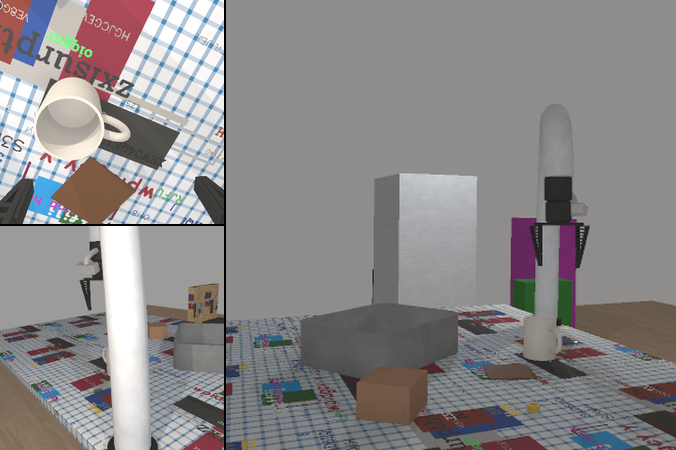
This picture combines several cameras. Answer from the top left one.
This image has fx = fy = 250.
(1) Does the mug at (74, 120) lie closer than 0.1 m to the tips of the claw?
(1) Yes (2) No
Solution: (2)
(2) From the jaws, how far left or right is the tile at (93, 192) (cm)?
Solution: Left: 1.2 cm
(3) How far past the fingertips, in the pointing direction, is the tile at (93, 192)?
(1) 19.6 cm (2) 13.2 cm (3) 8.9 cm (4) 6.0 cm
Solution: (1)
